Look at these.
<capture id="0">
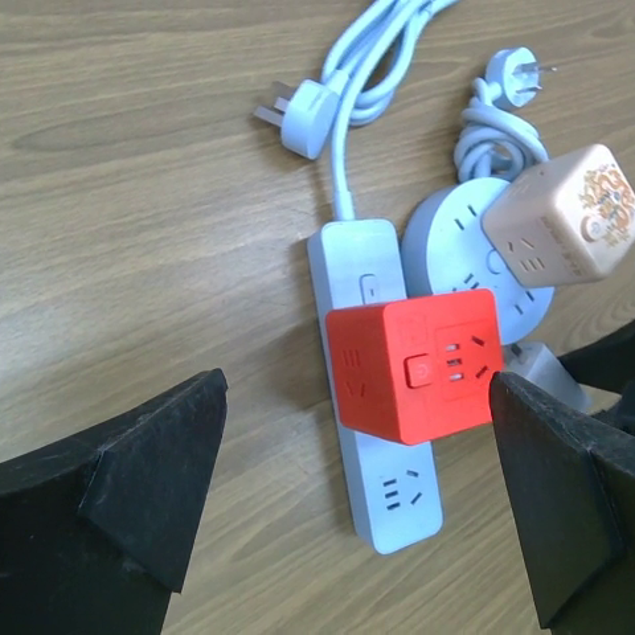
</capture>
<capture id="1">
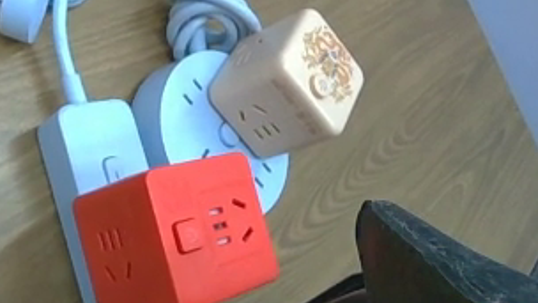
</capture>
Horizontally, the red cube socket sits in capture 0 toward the right.
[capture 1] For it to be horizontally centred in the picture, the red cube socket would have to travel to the right.
